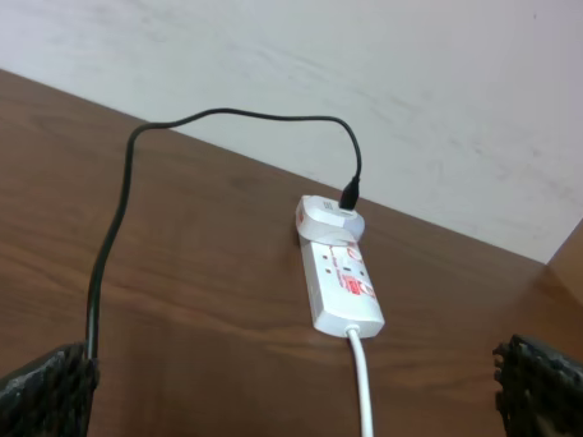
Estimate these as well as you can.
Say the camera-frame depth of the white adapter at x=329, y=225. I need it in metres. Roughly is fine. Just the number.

0.42

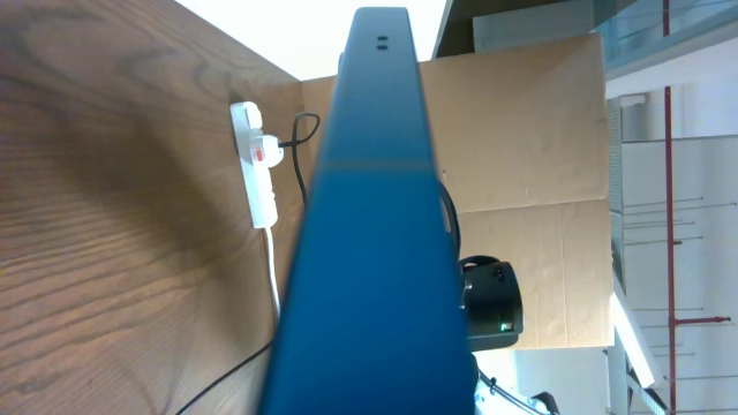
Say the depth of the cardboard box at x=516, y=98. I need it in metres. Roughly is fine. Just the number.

0.93

